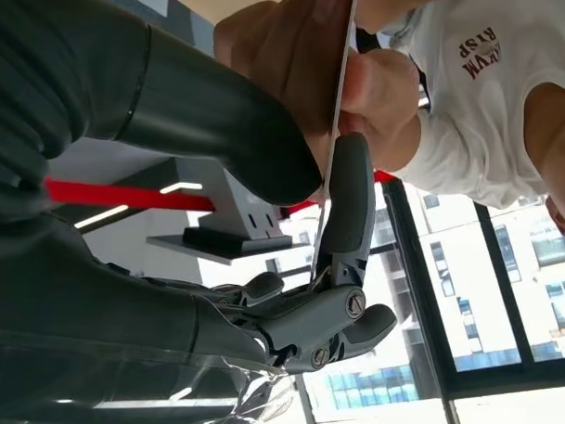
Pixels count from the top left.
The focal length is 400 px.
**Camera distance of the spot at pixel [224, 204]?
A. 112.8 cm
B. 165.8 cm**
A

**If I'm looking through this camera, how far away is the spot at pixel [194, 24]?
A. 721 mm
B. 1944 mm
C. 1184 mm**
C

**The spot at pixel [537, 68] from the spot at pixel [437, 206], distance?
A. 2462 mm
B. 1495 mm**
A

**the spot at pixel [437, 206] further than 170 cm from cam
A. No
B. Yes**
B

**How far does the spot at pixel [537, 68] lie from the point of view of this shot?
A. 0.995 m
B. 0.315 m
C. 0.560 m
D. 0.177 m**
C

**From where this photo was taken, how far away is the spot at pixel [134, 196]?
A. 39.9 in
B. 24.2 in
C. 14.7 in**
A

